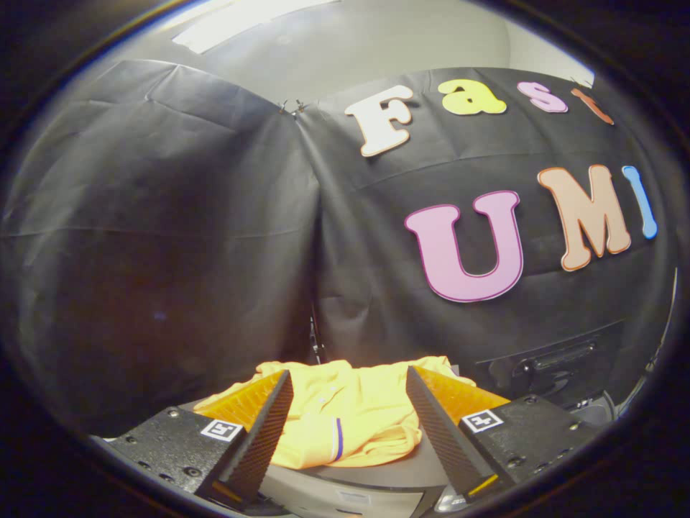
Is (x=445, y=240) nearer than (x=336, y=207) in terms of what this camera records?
Yes

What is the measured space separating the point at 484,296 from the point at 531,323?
0.169 meters

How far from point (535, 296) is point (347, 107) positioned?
3.258 ft

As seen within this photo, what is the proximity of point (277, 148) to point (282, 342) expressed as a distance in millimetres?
691

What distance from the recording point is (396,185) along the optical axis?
66.9 centimetres

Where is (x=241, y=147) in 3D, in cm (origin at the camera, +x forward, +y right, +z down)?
(57.2, -30.2, -37.7)

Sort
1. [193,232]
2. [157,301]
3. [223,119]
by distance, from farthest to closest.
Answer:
[223,119] → [193,232] → [157,301]

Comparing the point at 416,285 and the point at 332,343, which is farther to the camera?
the point at 332,343

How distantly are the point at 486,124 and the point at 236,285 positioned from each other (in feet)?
2.864

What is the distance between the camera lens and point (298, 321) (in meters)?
0.620

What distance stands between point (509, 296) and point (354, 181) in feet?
2.019

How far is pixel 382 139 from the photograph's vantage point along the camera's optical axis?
27.04 inches

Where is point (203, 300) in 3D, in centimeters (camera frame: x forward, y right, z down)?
(41.5, -29.1, 9.4)

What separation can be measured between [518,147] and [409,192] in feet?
1.292

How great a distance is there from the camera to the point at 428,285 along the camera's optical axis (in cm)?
62.0

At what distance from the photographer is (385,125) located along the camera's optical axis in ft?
2.236

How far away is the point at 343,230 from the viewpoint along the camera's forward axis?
0.730 meters

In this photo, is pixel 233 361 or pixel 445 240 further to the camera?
pixel 445 240

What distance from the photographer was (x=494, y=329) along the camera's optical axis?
510mm

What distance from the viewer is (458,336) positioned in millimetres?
562

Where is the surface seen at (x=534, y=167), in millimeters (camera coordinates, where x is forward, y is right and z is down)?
(448, 525, -301)

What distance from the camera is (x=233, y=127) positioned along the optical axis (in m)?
0.550

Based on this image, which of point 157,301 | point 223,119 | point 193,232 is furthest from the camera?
point 223,119
